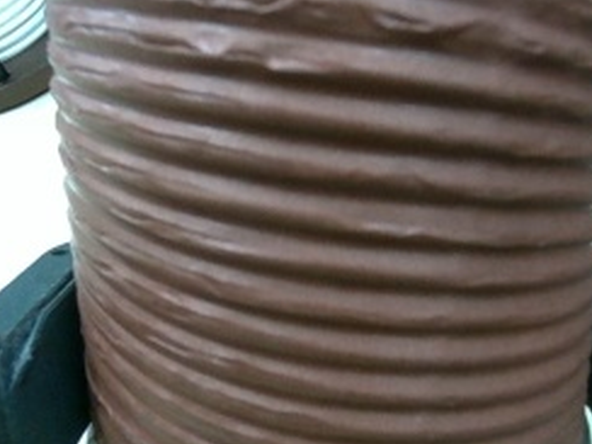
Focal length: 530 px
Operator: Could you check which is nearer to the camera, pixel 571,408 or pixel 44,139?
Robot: pixel 571,408
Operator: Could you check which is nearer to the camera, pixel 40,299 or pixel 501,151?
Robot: pixel 501,151
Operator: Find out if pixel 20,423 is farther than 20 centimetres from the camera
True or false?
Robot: false
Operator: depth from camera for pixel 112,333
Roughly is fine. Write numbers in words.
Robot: six centimetres
